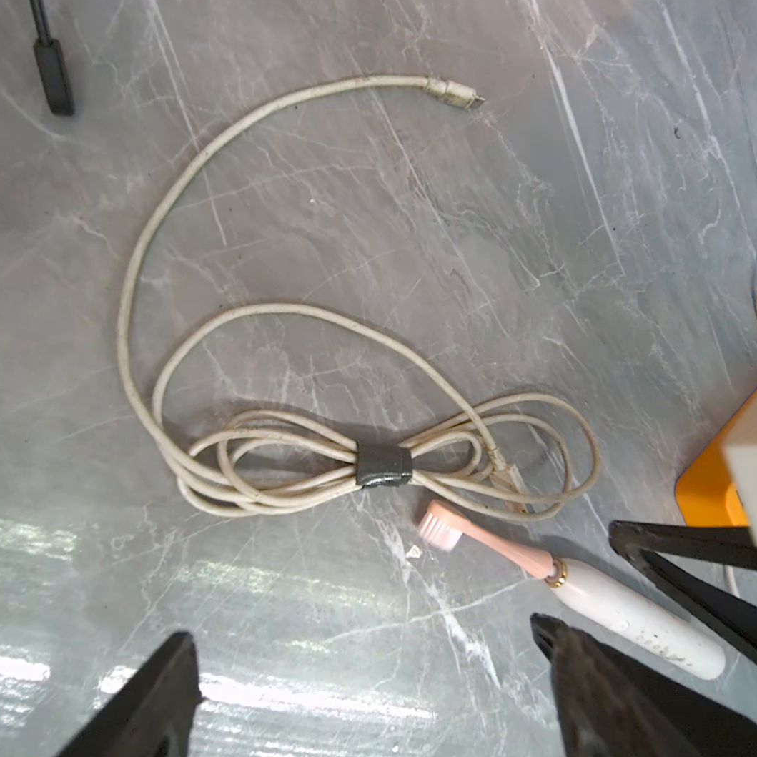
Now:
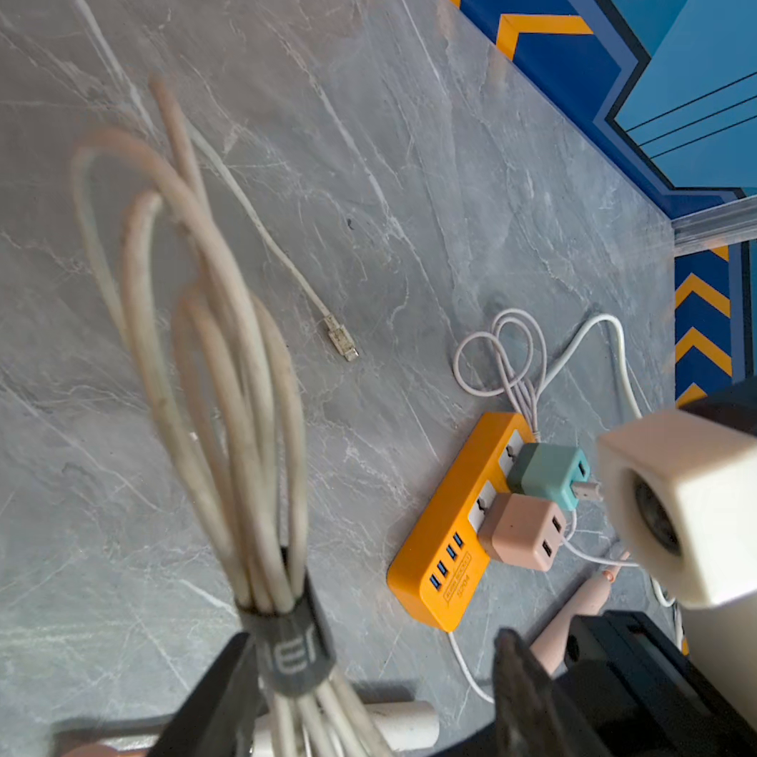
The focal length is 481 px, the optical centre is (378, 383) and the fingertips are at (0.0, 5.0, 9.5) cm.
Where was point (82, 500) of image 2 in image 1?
[459, 303]
